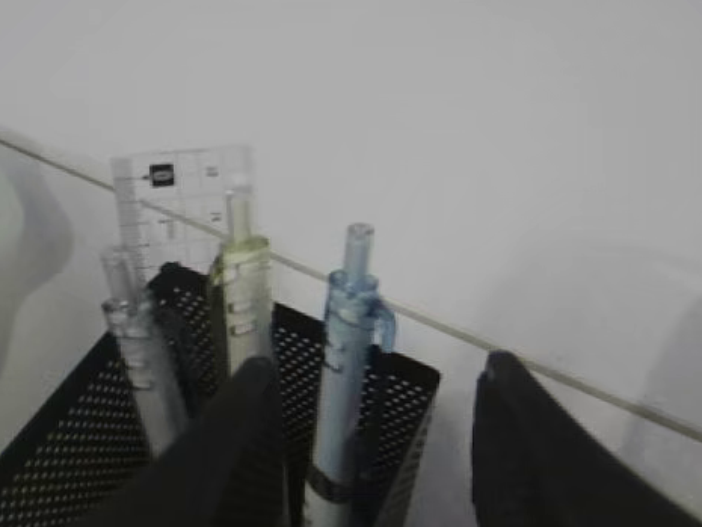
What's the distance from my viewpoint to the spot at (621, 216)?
35.0 centimeters

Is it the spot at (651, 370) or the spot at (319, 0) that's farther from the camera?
the spot at (319, 0)

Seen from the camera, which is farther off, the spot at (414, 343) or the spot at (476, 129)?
the spot at (476, 129)

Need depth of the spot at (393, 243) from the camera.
33.4 centimeters

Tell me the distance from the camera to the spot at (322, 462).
16.7 centimeters

